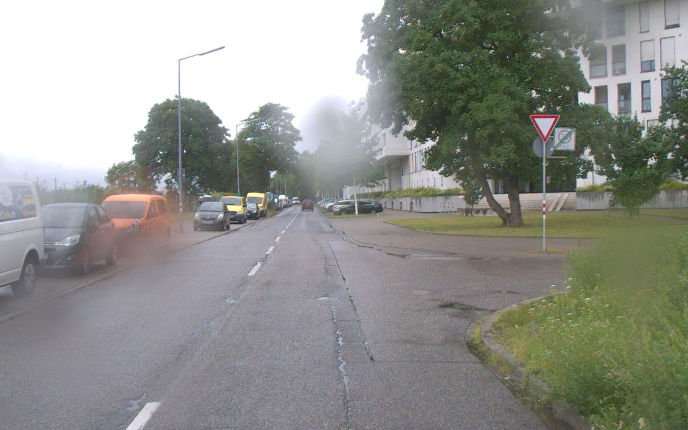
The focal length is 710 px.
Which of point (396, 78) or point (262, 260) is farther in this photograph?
point (396, 78)

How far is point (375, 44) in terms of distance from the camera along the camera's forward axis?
110ft

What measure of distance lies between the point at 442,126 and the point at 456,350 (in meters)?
24.1

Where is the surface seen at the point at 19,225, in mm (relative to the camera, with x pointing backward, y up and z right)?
(-11660, -173, -5401)

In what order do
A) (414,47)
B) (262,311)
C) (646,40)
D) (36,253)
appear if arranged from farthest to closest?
(646,40) > (414,47) > (36,253) > (262,311)

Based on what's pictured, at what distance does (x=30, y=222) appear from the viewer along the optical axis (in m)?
12.2

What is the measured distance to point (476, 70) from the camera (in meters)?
29.3

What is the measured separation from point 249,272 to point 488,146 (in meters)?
18.1

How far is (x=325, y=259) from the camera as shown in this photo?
18443 mm

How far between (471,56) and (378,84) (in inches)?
171

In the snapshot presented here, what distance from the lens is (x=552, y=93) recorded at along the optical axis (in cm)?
2989

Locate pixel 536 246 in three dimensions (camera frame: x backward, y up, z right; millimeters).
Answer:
(-20756, -873, 5582)

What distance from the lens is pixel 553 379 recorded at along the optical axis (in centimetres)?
493

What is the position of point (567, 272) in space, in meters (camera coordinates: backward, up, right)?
(-8.21, -0.62, 2.55)

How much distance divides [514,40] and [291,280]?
19.4m

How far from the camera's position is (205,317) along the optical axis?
951cm

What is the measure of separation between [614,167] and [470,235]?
21.9 ft

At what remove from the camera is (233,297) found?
11484 mm

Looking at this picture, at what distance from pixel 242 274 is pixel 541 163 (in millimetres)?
19944

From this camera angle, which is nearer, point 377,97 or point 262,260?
point 262,260

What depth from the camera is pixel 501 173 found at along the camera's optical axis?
3184 centimetres

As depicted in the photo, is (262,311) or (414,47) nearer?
(262,311)

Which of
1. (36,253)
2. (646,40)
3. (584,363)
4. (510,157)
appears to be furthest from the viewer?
(646,40)
